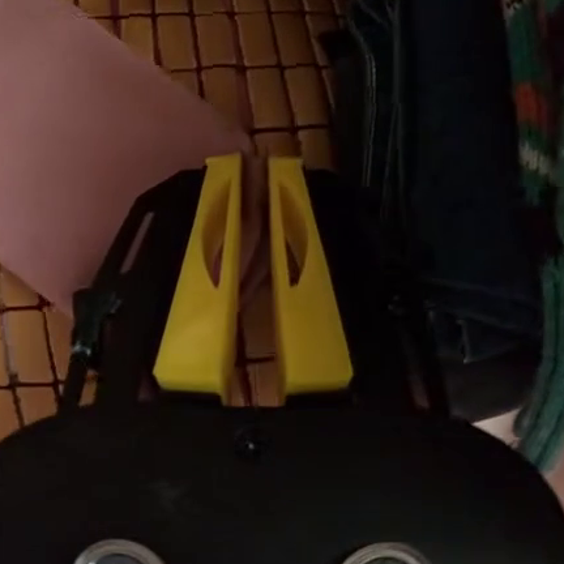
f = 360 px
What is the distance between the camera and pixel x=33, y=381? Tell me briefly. The camera sees pixel x=33, y=381 at a depth of 16.7 centimeters.
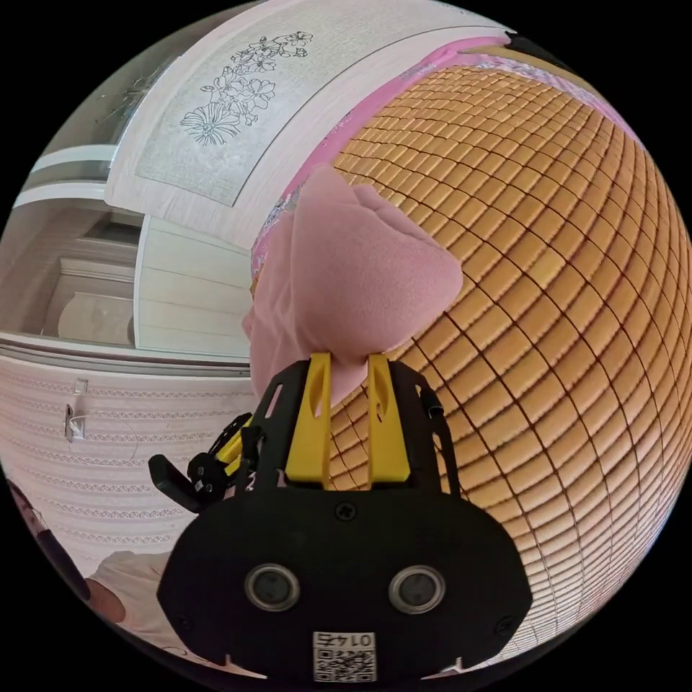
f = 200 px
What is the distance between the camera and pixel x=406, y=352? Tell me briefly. The camera sees pixel x=406, y=352 at a depth of 27.6 centimeters.
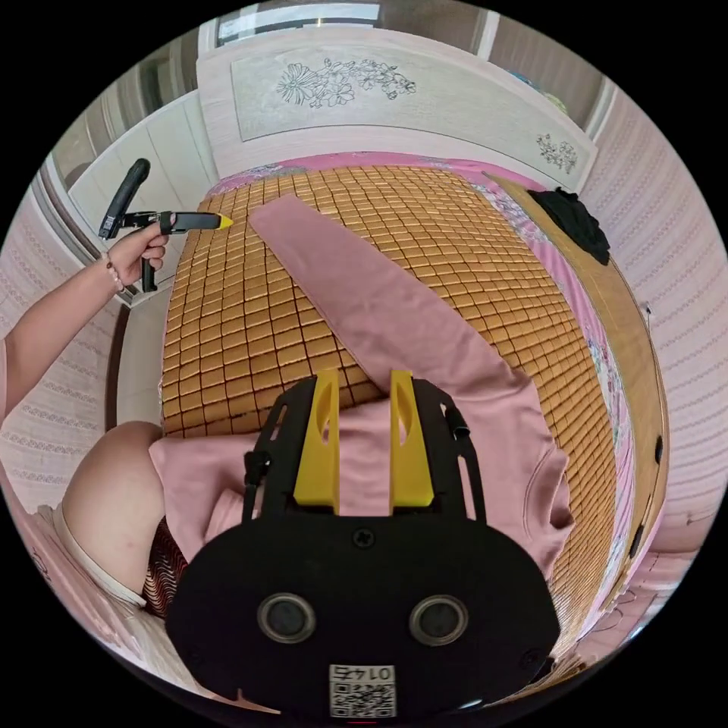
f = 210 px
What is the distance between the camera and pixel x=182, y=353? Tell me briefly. The camera sees pixel x=182, y=353 at a depth of 25.7 centimeters.
